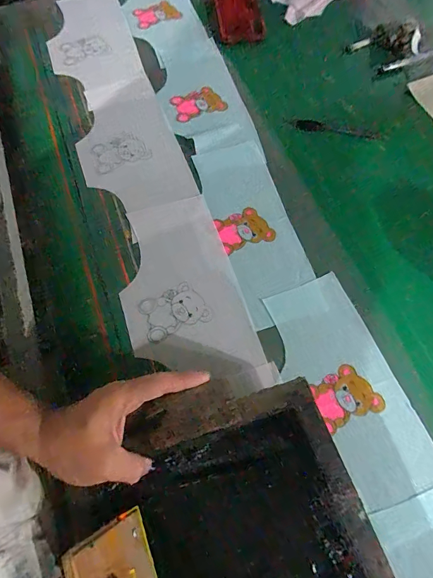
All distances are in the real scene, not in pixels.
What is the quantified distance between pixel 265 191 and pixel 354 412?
0.318 metres

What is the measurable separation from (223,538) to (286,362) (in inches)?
7.58

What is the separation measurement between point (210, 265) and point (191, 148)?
8.06 inches

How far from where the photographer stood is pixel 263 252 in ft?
1.681

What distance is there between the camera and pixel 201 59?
0.641 meters

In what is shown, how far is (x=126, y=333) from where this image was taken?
46.3 cm

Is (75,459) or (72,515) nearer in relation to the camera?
(75,459)

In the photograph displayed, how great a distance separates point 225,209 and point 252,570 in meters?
0.415

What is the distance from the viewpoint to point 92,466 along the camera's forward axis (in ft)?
1.075

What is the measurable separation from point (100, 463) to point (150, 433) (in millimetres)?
52

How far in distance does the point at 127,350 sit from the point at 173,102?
0.422 m

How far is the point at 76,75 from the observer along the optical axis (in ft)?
2.111

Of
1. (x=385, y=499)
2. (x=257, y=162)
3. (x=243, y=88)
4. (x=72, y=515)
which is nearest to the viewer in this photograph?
(x=72, y=515)

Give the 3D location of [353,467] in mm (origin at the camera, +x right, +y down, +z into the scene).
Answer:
(150, 197, 431)

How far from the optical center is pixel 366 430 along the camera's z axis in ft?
1.440

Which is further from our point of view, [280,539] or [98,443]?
[280,539]

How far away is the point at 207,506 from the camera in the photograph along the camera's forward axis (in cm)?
38.5

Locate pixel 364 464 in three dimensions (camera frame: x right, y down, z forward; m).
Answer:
(0.162, 0.193, 0.431)

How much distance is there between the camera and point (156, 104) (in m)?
0.603

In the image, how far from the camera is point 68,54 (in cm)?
65.5

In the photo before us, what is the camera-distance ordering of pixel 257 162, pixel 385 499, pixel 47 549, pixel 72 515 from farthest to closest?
pixel 257 162 > pixel 385 499 > pixel 72 515 > pixel 47 549

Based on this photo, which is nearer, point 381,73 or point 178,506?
point 178,506

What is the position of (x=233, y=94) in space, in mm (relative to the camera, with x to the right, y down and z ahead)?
(28, -335, 625)
